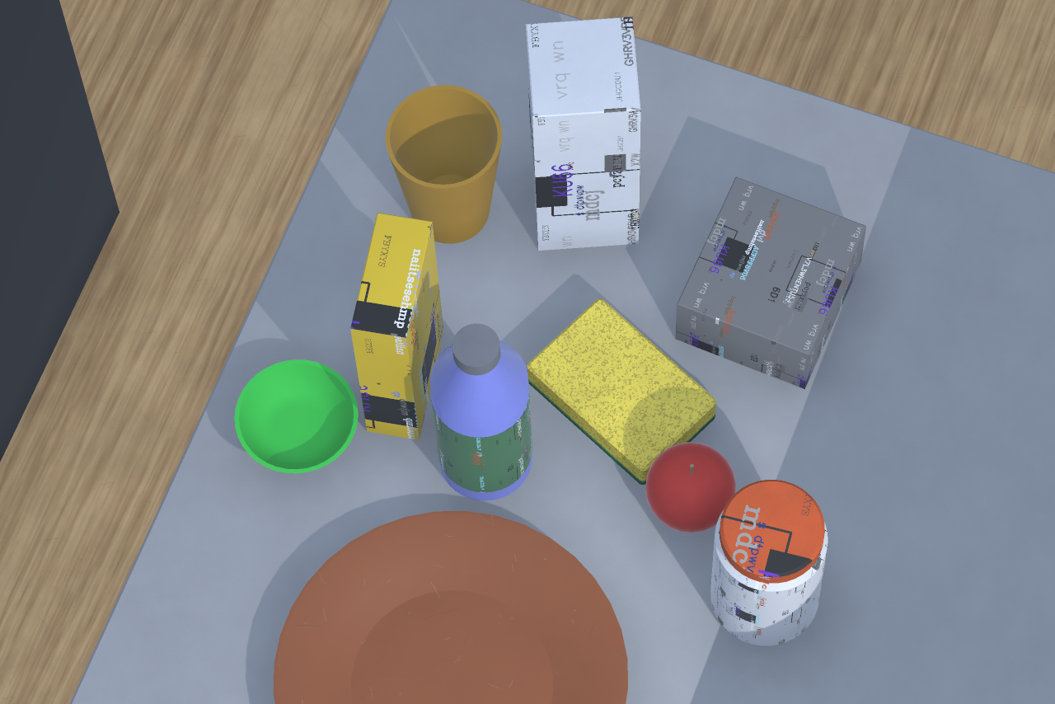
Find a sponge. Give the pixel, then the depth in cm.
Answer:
(620,389), 238.8 cm

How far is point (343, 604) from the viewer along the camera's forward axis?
2.35 meters

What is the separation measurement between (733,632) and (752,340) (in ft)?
0.65

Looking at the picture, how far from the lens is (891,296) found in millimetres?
2442

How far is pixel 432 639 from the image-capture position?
234.3 centimetres

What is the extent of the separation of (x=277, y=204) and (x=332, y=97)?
11.8 centimetres

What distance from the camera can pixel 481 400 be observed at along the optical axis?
2257mm

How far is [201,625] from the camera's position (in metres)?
2.35

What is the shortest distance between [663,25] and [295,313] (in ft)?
3.01

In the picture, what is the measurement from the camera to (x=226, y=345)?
10.342ft

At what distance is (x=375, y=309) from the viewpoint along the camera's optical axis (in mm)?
2260

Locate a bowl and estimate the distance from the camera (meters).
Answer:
(296, 416), 2.411 meters

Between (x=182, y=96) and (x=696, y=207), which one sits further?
(x=182, y=96)

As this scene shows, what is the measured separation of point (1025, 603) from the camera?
2.35 m

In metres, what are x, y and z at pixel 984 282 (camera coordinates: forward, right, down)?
(2.445, 0.314, -0.048)

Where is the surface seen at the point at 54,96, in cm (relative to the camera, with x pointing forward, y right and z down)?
(292.7, -38.9, -21.0)

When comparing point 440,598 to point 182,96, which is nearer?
point 440,598

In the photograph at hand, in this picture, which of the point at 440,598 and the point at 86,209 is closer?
the point at 440,598

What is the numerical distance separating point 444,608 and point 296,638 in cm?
10.1
